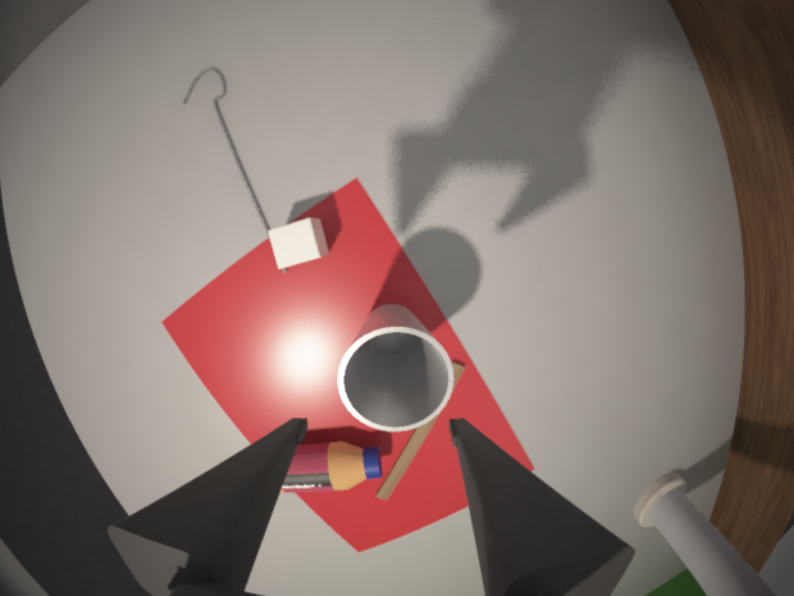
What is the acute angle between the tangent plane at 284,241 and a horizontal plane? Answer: 0 deg
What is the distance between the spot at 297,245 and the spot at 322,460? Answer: 18 cm
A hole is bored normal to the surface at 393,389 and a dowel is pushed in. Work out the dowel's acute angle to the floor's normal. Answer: 84 deg
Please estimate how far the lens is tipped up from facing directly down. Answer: 11 deg
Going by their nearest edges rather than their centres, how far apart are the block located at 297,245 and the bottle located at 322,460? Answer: 16 cm
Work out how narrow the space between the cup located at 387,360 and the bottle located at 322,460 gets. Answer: 8 cm
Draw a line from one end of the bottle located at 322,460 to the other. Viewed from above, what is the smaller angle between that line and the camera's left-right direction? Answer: 8 deg
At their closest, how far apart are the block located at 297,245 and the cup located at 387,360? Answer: 6 cm
